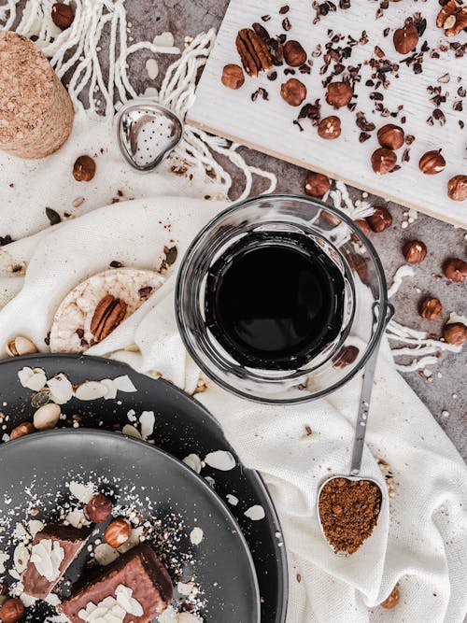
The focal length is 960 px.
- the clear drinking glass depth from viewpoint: 491 millimetres
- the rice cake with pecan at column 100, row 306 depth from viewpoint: 517 millimetres
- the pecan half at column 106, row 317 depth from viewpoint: 515 millimetres
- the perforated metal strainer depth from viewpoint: 538 millimetres
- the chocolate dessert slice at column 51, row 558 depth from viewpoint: 502 millimetres
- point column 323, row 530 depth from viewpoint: 523 millimetres
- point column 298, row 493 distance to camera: 524 millimetres
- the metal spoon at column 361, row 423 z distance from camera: 526 millimetres
